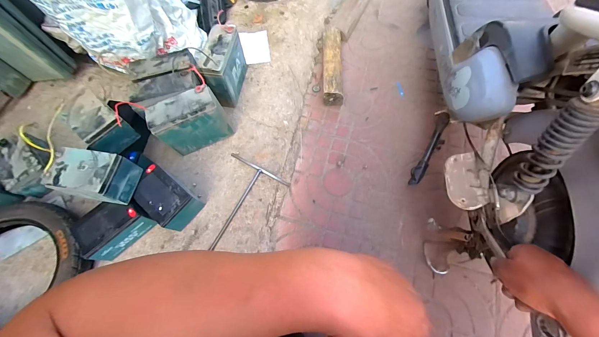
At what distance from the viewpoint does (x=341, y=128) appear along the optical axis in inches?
33.99

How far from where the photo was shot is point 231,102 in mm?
842

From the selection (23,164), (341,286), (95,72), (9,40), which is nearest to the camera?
(341,286)

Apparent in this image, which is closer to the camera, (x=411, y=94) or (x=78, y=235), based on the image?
(x=78, y=235)

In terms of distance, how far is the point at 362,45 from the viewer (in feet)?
3.324

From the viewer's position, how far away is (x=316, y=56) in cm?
98.2

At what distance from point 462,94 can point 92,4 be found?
939mm

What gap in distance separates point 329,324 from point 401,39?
109.5cm

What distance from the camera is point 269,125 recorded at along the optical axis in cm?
84.1

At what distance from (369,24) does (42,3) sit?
1032mm

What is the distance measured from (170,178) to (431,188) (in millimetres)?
719

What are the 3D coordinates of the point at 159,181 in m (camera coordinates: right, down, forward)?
(-0.371, 0.035, 0.689)

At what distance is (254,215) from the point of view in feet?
2.391

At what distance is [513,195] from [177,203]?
68.5cm

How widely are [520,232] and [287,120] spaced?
2.110 feet

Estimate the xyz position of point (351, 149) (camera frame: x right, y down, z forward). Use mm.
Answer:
(166, -60, 827)

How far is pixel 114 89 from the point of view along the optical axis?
37.88 inches

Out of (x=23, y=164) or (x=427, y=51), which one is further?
(x=427, y=51)

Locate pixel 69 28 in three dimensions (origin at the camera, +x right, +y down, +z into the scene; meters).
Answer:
(-0.655, -0.400, 0.741)

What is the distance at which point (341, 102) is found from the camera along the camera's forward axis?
898 millimetres

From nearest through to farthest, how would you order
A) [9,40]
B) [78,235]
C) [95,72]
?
[78,235] → [9,40] → [95,72]

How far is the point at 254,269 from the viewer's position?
0.666 feet

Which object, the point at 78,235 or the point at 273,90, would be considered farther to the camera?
the point at 273,90
